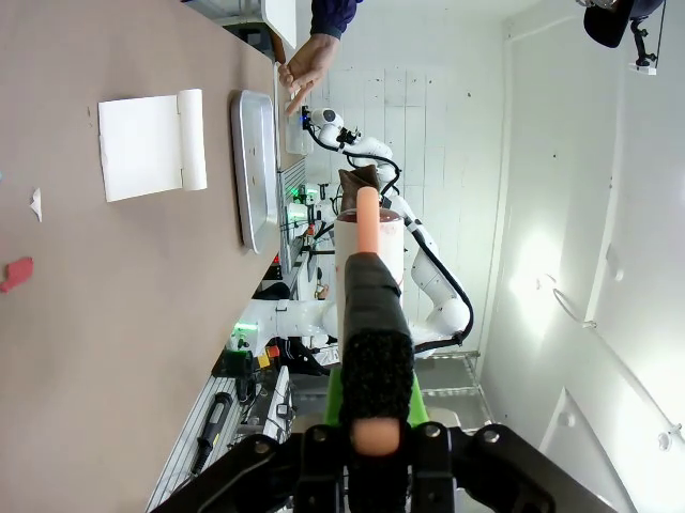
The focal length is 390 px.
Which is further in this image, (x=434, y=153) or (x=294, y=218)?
(x=434, y=153)

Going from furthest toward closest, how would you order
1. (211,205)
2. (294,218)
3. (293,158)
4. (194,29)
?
1. (293,158)
2. (294,218)
3. (211,205)
4. (194,29)

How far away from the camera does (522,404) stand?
3.13m

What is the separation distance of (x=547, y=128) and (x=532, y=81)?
1.750ft

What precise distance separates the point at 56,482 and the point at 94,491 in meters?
0.06

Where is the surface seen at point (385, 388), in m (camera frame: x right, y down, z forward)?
(0.011, 0.033, 0.098)

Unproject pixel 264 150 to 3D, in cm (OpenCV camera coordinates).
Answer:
(-20.7, -30.1, 100.0)

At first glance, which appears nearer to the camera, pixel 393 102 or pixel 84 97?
pixel 84 97

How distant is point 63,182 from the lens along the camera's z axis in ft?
0.89

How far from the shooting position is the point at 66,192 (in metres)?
0.28

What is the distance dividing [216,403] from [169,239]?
0.63m

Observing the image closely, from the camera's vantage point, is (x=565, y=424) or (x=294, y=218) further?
(x=565, y=424)

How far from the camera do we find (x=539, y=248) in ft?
9.88

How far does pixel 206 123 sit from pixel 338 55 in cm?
348.2

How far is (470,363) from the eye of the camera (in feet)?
14.34

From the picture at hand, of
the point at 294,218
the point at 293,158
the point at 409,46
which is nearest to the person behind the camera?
the point at 294,218

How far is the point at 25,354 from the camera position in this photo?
0.22 m

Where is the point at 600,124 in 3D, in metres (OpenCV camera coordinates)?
(1.673, -0.893, 2.014)

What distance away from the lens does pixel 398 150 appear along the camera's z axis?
375.2 cm

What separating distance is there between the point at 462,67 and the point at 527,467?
13.514ft

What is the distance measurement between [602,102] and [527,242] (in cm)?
155.4

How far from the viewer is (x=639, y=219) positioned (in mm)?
1725

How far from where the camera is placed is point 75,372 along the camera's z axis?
0.28m
